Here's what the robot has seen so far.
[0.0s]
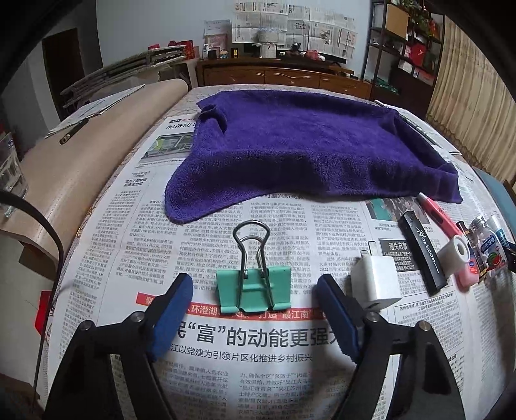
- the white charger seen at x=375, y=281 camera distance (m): 0.093
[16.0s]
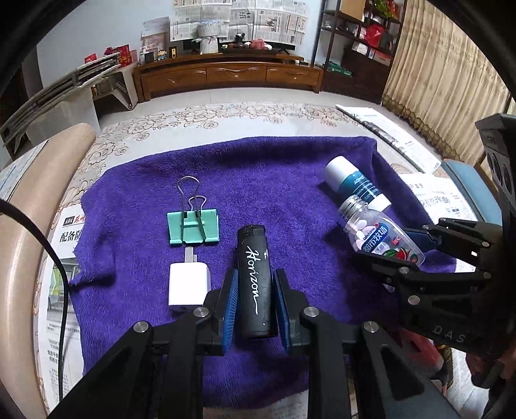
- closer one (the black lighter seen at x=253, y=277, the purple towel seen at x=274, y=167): black lighter
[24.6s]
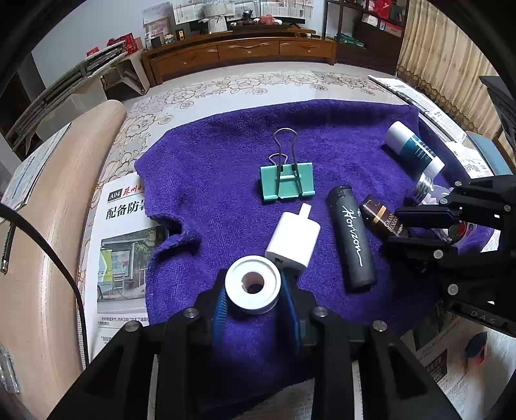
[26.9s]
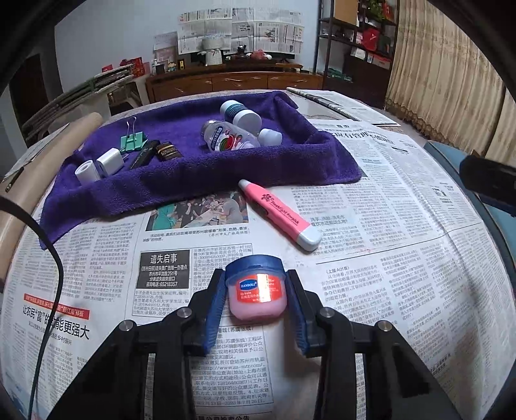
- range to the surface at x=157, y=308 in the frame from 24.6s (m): 0.090
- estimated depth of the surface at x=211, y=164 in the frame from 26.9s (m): 0.158
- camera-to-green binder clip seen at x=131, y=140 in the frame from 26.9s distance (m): 0.229
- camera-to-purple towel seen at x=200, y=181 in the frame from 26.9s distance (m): 0.164
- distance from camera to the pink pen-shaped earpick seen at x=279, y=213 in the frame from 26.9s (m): 0.149
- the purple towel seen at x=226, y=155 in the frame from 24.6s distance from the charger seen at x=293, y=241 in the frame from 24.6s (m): 0.108
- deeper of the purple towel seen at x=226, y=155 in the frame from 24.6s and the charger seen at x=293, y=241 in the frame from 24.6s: purple towel
